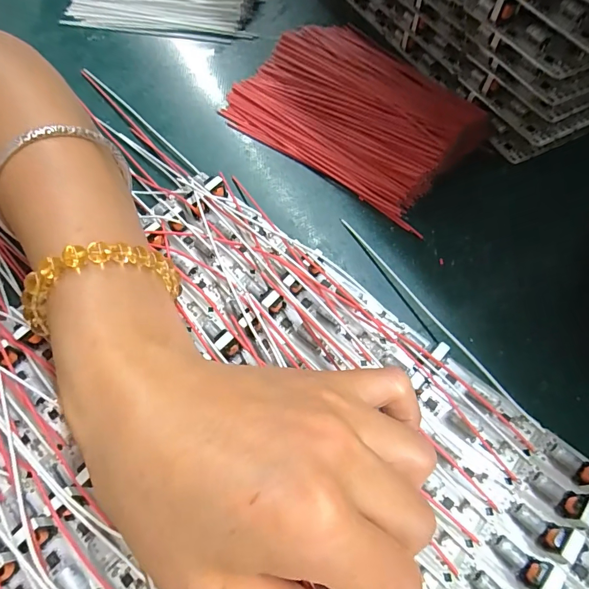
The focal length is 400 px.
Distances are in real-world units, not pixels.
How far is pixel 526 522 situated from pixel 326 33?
0.305 metres

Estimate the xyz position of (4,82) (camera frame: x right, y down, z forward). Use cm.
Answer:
(-13.9, -10.2, 19.2)

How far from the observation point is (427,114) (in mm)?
238

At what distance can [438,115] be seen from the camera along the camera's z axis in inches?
9.34

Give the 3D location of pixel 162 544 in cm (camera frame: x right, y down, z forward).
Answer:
(-3.5, 6.7, 10.7)

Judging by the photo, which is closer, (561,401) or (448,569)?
(448,569)

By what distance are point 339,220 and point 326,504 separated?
163 millimetres

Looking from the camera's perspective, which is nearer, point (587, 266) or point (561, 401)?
point (561, 401)

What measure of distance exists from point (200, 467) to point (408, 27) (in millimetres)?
301

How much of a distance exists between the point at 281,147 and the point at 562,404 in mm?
208

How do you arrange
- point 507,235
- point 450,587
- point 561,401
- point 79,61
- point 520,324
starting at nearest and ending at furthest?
point 450,587
point 561,401
point 520,324
point 507,235
point 79,61

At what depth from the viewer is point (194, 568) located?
10.6 cm

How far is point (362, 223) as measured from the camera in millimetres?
229

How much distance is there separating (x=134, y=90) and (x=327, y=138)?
0.148 metres

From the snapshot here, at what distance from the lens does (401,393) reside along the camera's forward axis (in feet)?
0.487

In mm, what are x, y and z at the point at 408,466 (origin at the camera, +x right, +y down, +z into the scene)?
(38, 58, 134)

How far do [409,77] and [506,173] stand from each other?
86 mm

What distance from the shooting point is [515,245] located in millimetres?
222

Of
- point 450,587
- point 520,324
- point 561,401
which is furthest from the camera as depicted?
point 520,324

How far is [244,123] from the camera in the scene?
0.266m

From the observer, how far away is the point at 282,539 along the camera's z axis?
0.315ft

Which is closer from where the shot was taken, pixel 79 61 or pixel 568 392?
pixel 568 392

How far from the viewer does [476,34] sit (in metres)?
0.232
